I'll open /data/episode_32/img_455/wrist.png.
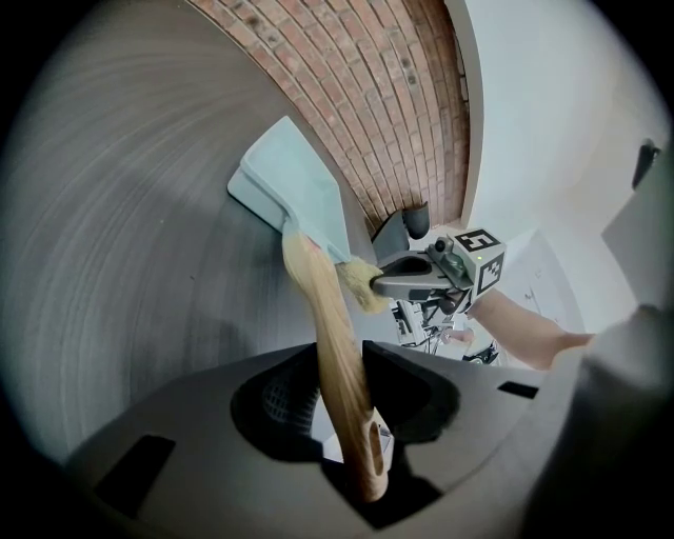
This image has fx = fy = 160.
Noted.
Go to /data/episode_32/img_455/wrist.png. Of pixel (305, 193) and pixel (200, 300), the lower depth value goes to pixel (200, 300).
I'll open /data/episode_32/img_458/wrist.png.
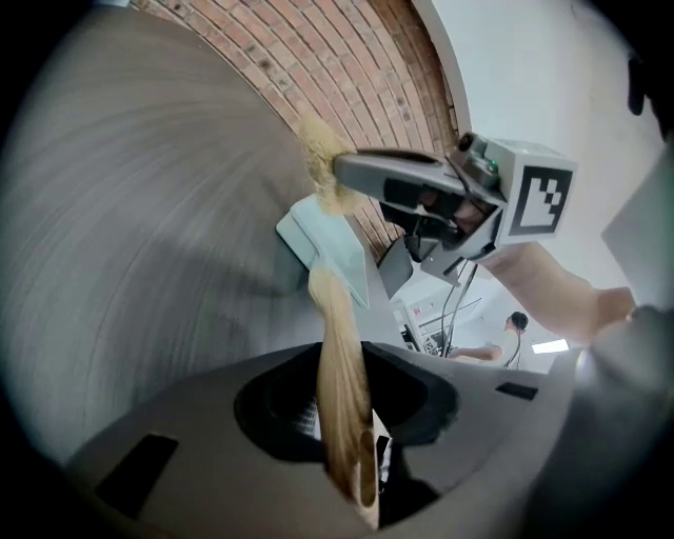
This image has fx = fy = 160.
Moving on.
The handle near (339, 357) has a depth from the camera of 6.2 cm.
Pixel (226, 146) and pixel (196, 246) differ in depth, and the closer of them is pixel (196, 246).
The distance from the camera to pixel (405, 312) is 129.3 cm.
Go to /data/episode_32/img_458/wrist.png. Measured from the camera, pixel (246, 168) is 15.3 cm away.
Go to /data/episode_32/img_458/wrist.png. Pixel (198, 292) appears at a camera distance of 6.8 cm.
